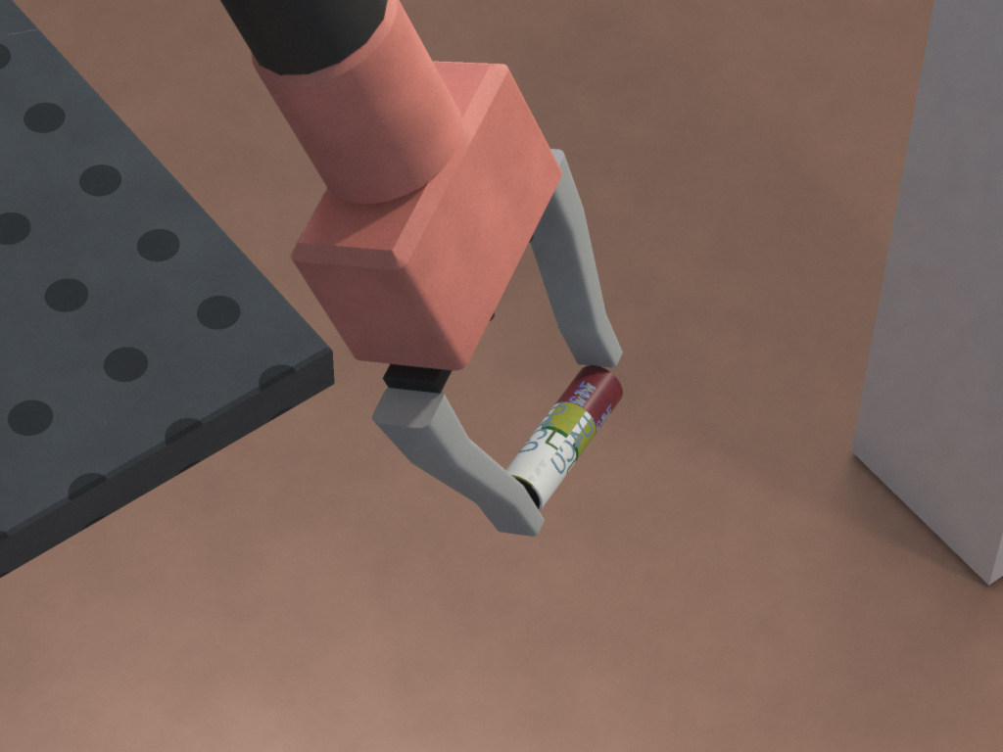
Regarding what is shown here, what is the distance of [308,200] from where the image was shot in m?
2.622

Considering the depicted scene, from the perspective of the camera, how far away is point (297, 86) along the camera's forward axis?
0.868 meters

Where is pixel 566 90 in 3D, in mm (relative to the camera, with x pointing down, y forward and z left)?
(-269, 2709, -61)

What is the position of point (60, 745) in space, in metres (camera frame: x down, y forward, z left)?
(0.292, 2.271, 0.349)

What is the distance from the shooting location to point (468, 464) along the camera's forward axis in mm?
957

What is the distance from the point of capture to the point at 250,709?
2.293 meters

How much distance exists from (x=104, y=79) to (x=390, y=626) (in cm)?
67.1

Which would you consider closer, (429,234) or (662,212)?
(429,234)

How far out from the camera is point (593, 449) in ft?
8.050

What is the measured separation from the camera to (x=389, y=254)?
892 millimetres

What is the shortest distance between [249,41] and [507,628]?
59.46 inches

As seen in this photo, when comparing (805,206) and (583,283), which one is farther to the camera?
(805,206)

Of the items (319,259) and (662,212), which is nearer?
(319,259)

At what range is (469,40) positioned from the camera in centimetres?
274.7

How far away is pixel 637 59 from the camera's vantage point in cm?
273.5

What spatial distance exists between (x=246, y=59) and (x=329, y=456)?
18.71 inches
